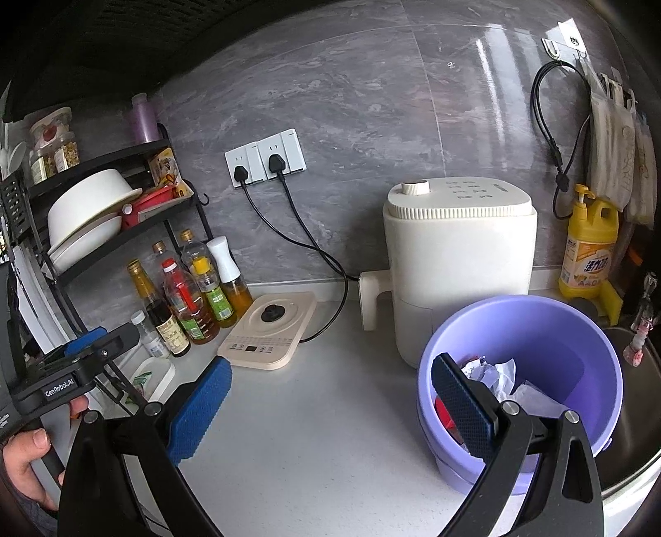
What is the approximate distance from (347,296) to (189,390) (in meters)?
0.51

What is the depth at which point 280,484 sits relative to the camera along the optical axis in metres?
0.25

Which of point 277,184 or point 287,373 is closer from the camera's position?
point 287,373

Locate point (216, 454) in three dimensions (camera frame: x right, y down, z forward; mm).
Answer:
(-175, 264, 297)

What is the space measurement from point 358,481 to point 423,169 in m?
0.49

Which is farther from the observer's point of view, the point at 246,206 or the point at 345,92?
the point at 246,206

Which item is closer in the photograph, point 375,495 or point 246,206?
point 375,495

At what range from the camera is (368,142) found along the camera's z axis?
0.40 meters

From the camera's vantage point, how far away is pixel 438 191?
0.29 meters

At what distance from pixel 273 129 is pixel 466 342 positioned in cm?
48.4

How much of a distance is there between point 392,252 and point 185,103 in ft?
1.92

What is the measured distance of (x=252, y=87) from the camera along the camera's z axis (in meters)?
0.38

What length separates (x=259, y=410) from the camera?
1.198 feet

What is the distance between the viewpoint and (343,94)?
0.36 m

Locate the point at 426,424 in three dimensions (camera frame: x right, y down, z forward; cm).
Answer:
(6.6, 9.6, 14.5)

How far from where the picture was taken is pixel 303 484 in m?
0.25

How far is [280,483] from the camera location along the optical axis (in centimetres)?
25.1
